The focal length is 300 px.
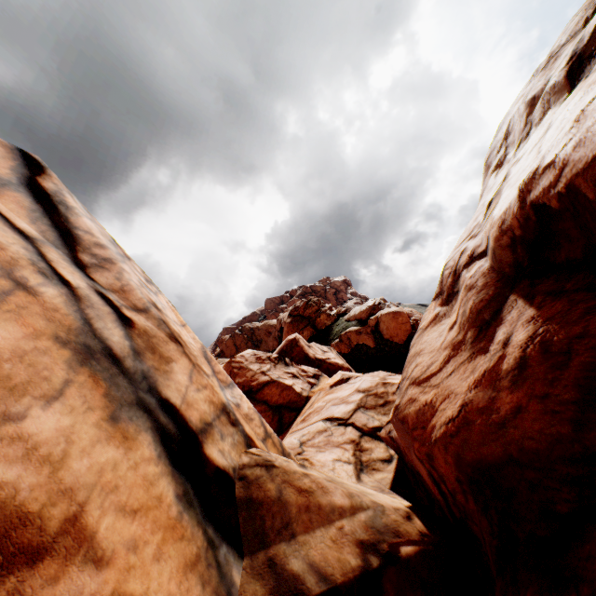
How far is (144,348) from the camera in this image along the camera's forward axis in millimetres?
5895

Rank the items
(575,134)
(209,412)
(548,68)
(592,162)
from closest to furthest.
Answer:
(592,162) → (575,134) → (209,412) → (548,68)

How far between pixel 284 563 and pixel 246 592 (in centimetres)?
66

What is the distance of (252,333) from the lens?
3142 inches

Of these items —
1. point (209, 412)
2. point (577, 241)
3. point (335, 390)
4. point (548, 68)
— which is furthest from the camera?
point (335, 390)

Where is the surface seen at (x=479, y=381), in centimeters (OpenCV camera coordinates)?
(339, 156, 557)

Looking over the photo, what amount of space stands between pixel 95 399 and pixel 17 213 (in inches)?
162

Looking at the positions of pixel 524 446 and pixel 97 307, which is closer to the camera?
pixel 524 446

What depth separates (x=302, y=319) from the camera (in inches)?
2530

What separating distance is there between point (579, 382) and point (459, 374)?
2143mm

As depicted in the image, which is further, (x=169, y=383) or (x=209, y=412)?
(x=209, y=412)

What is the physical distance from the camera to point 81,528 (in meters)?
3.16

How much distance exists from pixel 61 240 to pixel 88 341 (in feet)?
9.05

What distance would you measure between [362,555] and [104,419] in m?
4.55

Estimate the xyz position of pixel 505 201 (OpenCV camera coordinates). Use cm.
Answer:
(436, -203, 627)

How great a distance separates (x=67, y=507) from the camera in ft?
10.3

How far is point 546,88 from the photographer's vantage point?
881 centimetres

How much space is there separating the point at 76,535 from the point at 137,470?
1.07 m

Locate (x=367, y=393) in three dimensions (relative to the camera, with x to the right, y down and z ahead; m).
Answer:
(3.04, 4.18, 13.05)

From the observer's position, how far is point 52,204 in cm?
651

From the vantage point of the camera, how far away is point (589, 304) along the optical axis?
451cm

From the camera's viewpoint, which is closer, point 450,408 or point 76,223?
point 450,408

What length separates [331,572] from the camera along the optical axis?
463 centimetres
